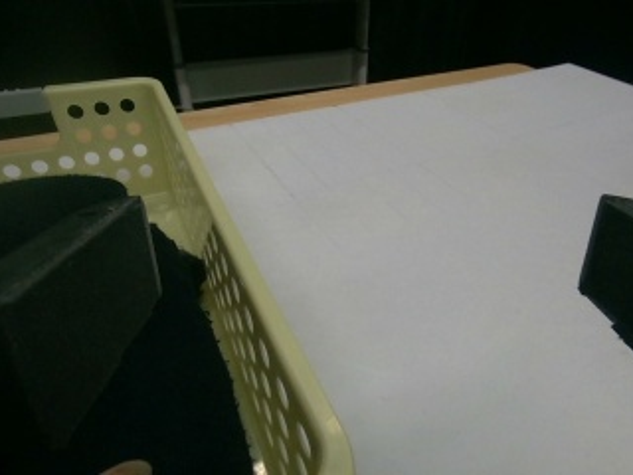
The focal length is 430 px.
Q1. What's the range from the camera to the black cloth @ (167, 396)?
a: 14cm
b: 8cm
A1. a

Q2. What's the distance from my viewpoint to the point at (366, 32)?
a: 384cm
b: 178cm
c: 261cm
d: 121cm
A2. b

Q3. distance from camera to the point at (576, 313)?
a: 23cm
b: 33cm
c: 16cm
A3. a

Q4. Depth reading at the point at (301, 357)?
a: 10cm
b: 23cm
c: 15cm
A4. a

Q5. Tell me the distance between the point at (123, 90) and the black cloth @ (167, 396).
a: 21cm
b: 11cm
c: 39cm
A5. a

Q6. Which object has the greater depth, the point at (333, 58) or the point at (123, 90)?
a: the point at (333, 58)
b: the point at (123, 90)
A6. a

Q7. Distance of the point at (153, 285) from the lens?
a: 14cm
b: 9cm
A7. b

